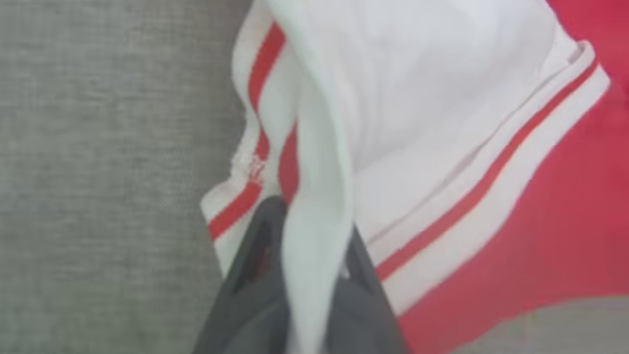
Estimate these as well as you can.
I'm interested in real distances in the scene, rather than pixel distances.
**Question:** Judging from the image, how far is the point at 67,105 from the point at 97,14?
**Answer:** Straight-line distance, the point at 67,105 to the point at 97,14: 3 cm.

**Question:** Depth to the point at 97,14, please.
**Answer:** The distance between the lens and the point at 97,14 is 16 cm.

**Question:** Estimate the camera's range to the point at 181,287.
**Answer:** The estimated depth of the point at 181,287 from the camera is 15 cm.

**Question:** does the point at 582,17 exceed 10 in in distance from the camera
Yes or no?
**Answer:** no

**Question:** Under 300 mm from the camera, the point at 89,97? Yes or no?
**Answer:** yes

